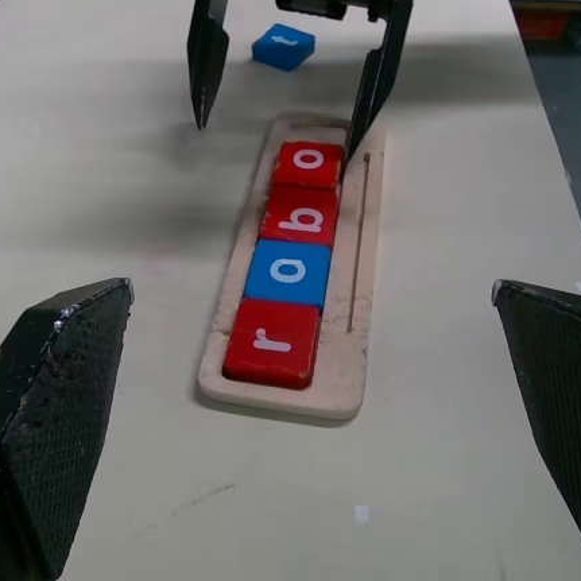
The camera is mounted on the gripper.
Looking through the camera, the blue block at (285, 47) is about 32.4 cm away.
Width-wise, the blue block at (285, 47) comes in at 3.3 cm.
